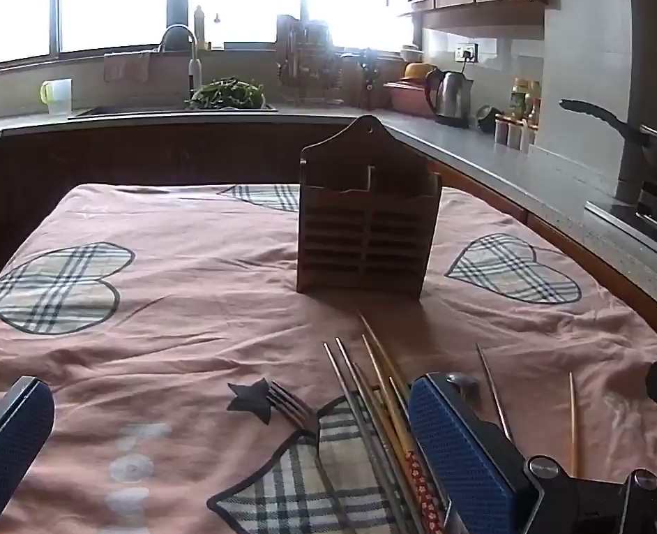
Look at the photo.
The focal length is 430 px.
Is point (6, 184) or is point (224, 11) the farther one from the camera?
point (224, 11)
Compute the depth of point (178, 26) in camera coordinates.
1.60m
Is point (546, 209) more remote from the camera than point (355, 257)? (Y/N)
Y
